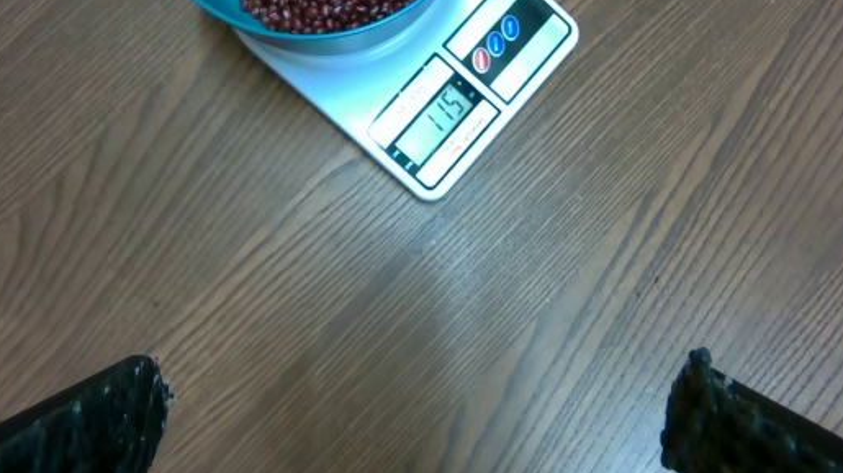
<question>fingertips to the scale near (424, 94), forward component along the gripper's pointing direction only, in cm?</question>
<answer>25.2</answer>
